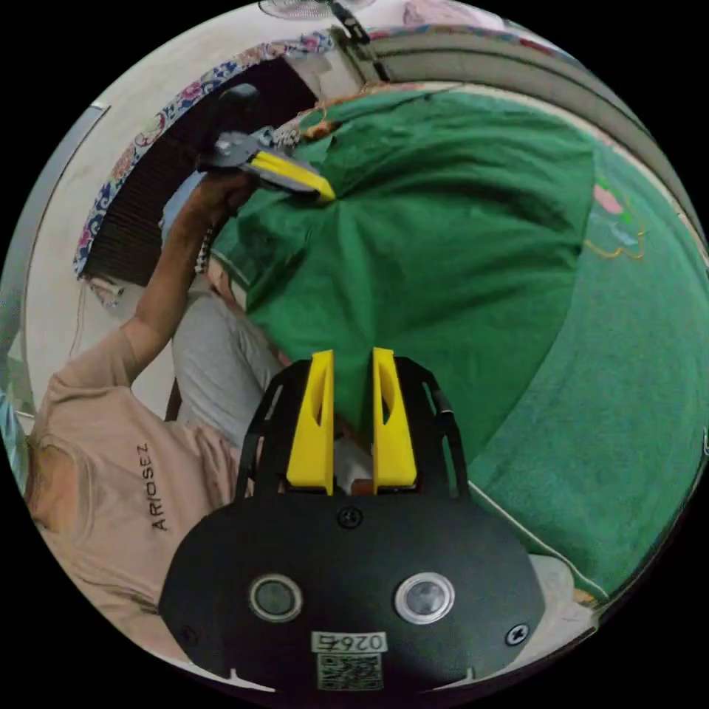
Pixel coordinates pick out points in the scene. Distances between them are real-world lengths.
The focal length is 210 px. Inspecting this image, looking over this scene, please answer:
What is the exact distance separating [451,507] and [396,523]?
1.6 cm

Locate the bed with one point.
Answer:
(620, 413)

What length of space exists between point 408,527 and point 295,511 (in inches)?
1.17

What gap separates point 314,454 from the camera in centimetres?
6.7

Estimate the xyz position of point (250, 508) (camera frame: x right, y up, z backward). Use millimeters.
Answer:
(-29, -42, -44)

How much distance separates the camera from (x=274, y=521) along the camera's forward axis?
0.137 ft

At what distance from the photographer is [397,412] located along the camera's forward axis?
80mm

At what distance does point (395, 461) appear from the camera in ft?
0.210

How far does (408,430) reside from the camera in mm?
73

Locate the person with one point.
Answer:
[126, 473]

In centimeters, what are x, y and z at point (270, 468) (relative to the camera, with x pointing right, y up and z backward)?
(-2.9, -3.8, -6.2)

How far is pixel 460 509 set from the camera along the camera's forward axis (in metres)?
0.043

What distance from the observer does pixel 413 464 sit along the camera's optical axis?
6.3cm

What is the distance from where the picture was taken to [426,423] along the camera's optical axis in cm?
7.6
